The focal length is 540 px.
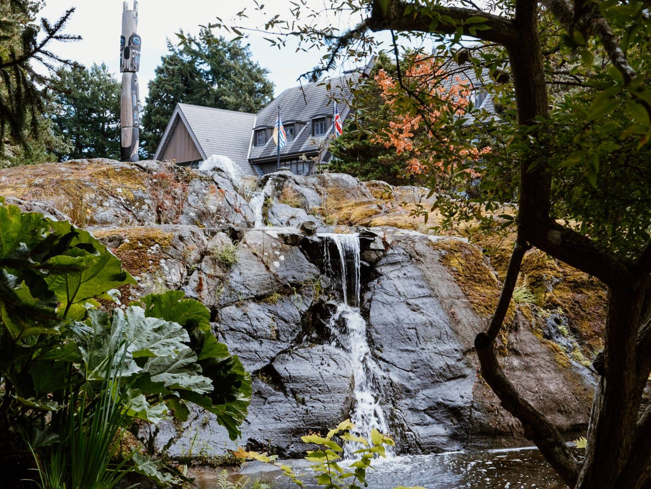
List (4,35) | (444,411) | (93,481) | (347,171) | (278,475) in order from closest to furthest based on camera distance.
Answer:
(93,481) < (4,35) < (278,475) < (444,411) < (347,171)

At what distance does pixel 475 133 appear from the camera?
2395 millimetres

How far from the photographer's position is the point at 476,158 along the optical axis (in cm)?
239

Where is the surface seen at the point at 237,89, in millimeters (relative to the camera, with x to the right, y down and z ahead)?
(-6432, -11384, 39531)

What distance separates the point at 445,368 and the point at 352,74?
471cm

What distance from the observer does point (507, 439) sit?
20.7 feet

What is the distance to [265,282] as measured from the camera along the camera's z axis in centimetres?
691

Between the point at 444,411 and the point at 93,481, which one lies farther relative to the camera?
the point at 444,411

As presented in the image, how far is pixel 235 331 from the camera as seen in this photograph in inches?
246

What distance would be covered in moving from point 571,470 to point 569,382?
4.62 metres

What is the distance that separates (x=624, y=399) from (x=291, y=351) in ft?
14.3

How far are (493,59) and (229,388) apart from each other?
6.85 feet

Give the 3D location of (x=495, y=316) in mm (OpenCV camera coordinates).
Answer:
(890, 378, 2814)

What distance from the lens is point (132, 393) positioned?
7.23 ft

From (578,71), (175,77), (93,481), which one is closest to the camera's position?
(93,481)

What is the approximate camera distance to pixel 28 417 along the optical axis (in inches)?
93.8

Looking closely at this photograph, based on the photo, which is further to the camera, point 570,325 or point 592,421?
point 570,325

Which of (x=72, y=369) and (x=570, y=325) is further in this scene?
(x=570, y=325)

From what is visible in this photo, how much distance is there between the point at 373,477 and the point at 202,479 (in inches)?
61.9

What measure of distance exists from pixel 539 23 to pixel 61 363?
3072 mm

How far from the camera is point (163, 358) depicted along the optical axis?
2451 millimetres

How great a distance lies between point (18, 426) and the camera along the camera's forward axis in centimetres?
214

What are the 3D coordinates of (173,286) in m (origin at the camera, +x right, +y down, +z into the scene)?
(-1.73, 0.47, 6.10)
